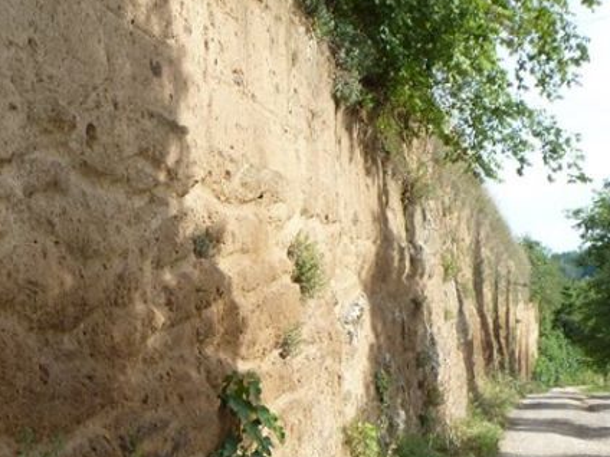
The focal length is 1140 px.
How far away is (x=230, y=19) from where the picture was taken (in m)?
7.90

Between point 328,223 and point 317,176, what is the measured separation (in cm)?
53

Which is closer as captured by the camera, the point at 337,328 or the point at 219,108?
the point at 219,108

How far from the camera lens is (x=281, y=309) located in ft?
27.5

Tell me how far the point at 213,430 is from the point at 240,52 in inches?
106

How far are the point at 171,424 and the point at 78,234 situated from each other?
140 centimetres

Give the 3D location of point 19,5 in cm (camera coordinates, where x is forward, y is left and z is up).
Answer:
(510, 127, 99)

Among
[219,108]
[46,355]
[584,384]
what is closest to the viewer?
[46,355]

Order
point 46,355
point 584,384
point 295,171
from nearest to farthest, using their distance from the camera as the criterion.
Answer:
1. point 46,355
2. point 295,171
3. point 584,384

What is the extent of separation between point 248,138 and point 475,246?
2055cm

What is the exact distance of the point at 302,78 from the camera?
9704 millimetres

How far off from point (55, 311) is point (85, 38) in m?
1.41

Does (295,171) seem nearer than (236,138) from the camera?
No

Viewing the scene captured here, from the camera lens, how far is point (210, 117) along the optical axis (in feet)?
24.0

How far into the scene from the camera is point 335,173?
10.7 meters

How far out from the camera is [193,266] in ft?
22.3

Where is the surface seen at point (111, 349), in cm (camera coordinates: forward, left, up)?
(567, 98, -61)

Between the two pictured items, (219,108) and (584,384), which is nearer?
(219,108)

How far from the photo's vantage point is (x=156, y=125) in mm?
6441

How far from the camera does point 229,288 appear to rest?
24.0 feet

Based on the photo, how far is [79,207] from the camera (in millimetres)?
5473

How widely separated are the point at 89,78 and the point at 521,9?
9.00 meters

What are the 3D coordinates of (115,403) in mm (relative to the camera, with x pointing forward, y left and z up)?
(5651, 956, -880)
